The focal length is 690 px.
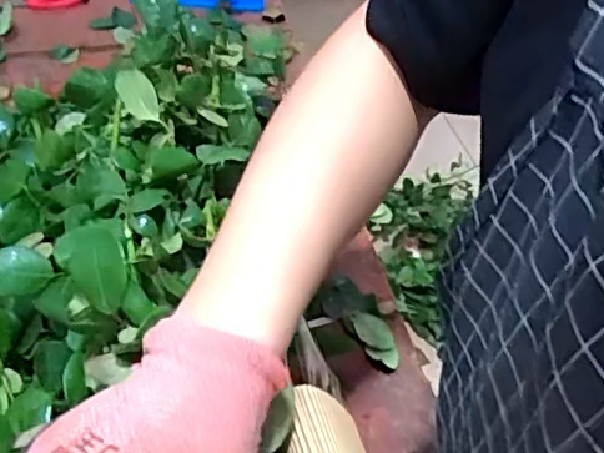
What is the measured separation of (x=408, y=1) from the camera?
338 millimetres

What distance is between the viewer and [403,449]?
523mm

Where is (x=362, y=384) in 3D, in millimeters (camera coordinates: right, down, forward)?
(46, 122, 556)

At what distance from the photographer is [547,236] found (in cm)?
23.0

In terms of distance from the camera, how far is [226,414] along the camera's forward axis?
0.277m

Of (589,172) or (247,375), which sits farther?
(247,375)

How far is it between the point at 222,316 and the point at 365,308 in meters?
0.311

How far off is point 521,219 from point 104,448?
0.175 metres

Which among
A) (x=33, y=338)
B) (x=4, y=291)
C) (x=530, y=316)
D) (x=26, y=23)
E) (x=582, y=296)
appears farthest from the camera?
(x=26, y=23)

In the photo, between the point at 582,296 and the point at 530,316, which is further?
the point at 530,316

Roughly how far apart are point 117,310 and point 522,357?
214 mm

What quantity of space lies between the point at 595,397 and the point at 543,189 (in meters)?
0.069

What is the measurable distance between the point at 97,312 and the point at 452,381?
0.184m

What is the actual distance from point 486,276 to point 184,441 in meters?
0.132

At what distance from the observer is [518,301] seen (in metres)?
0.244

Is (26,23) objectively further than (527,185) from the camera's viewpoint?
Yes

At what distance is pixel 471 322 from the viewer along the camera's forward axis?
0.294m

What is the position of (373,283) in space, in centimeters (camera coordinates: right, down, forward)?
(6.2, 4.9, 61.6)

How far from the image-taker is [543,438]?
22.1cm

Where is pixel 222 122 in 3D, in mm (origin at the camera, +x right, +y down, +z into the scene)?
(-63, -82, 540)

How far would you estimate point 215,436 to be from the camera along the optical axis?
272 millimetres

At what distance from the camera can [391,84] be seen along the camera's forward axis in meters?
0.352

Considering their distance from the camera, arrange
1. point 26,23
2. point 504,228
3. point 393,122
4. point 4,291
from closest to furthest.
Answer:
point 504,228 → point 393,122 → point 4,291 → point 26,23
